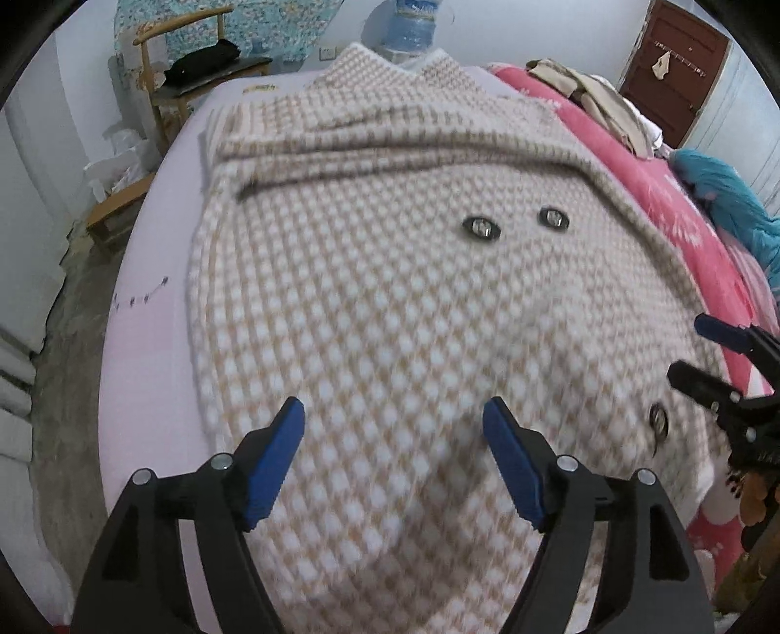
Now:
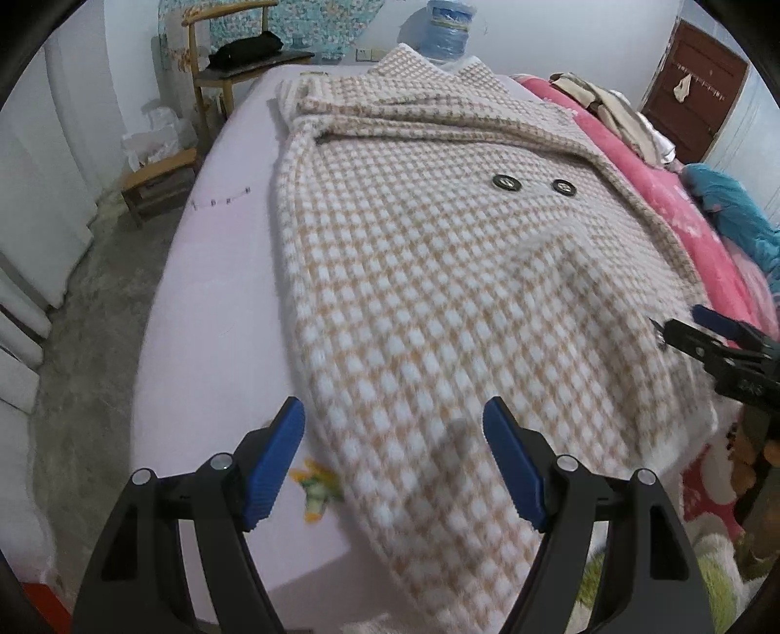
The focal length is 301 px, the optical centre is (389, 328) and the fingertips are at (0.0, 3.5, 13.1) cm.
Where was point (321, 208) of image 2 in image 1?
[237, 317]
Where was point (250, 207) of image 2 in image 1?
[168, 304]
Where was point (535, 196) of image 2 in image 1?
[518, 246]
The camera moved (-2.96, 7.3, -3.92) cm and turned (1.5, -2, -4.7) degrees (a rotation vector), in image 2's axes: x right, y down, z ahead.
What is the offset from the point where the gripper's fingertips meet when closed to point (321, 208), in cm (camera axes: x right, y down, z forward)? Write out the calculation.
Same point in image 1: (237, 317)
Lens distortion: too large to triangulate
Depth by eye ≈ 19.1 cm
Right of the camera ≈ -4.7 cm
Down from the camera ≈ -8.3 cm
Offset = (right, down, depth) - fingertips = (-4.7, -8.3, 19.1) - (0.0, 3.5, 13.1) = (-4.7, -11.8, 6.0) cm
Between the fingers? no
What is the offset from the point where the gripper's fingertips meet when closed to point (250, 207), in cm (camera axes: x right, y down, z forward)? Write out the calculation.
Same point in image 1: (168, 304)
Lens distortion: too large to triangulate
Depth by eye ≈ 20.5 cm
Right of the camera ≈ -11.0 cm
Down from the camera ≈ -9.6 cm
Offset = (right, down, depth) - fingertips = (-11.0, -9.6, 20.5) - (0.0, 3.5, 13.1) = (-11.0, -13.1, 7.4) cm
Between the fingers? no
